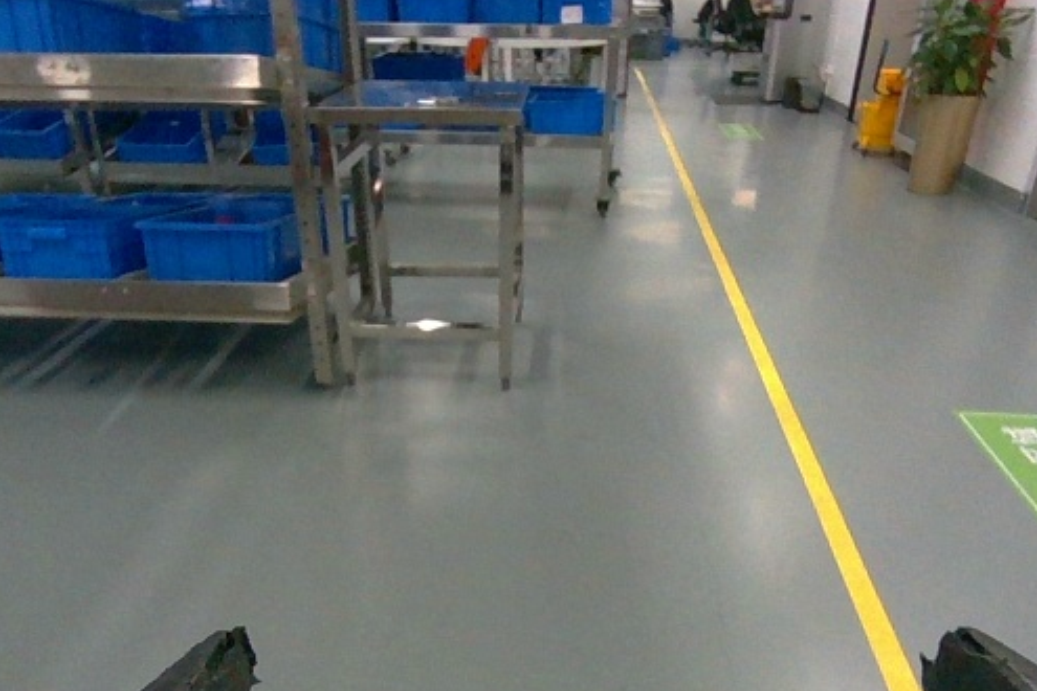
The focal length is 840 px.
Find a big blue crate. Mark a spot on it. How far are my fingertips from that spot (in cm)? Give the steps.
Where the fingertips would meet: pixel (583, 652), depth ≈ 10.1 cm
Big blue crate: pixel (233, 237), depth ≈ 218.9 cm
Forward = object depth − fingertip depth = 218.9 − 10.1 = 208.8 cm
Right of the fingertips ≈ -72.5 cm
Down from the fingertips ≈ -61.0 cm
Distance = √(forward² + right² + down²) = √(208.8² + (-72.5)² + (-61.0)²) = 229.3 cm
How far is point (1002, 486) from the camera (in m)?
2.05
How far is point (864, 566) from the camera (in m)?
1.77
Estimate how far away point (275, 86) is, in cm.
205.2
